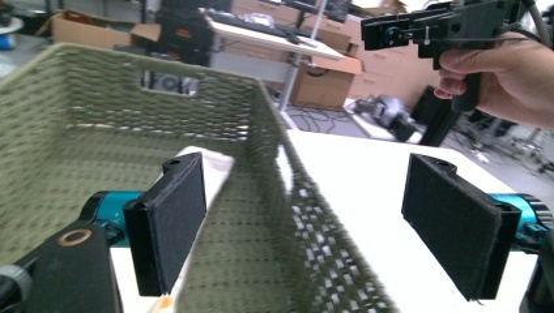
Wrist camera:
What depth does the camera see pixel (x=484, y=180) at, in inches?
26.0 in
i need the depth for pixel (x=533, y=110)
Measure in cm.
25.4 cm
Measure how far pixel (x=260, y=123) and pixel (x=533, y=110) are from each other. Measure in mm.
288 mm
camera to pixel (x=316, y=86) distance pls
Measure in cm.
260.9 cm
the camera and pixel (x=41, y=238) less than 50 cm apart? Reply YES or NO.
YES
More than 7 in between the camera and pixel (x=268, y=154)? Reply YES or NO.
YES
